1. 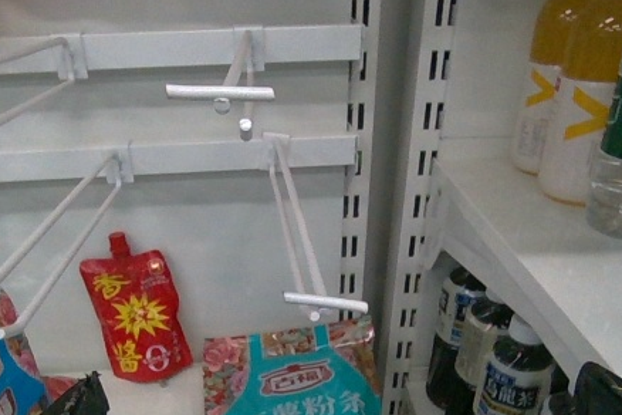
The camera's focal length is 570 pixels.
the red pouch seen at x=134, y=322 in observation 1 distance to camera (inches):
25
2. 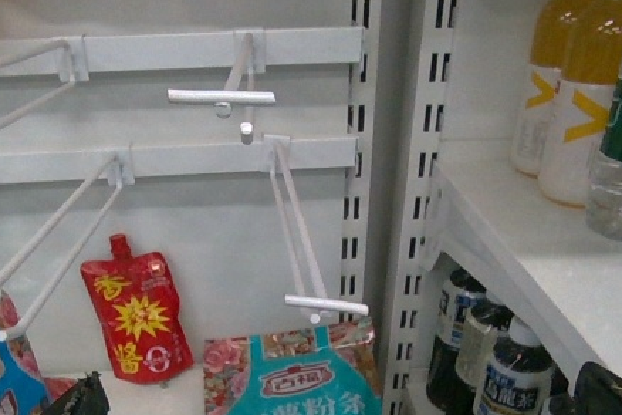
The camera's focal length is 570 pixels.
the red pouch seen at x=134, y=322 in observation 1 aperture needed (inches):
4
